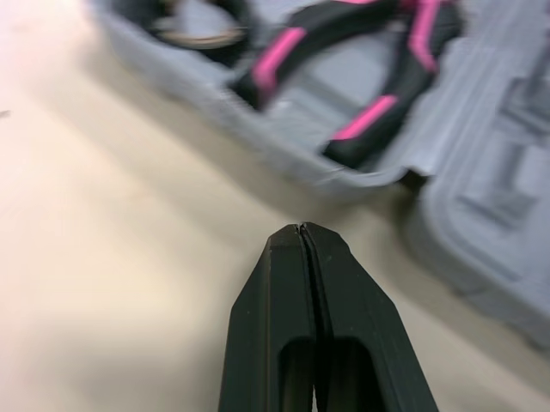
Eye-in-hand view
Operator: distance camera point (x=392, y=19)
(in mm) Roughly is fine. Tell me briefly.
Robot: Point (x=392, y=19) appears at a camera distance of 142 millimeters.
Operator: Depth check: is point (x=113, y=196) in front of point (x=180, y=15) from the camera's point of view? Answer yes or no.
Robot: yes
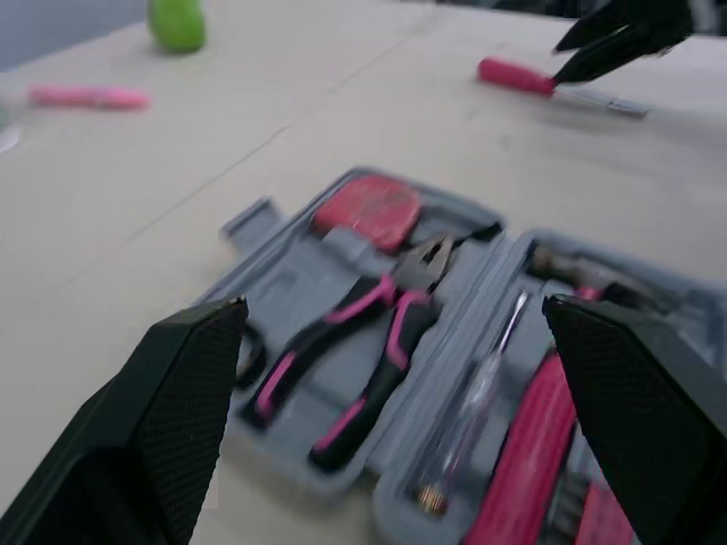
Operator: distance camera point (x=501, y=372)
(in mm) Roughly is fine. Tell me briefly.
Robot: Point (x=501, y=372) appears at a camera distance of 210 millimeters.
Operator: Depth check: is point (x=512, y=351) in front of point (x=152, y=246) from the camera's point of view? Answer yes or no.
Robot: yes
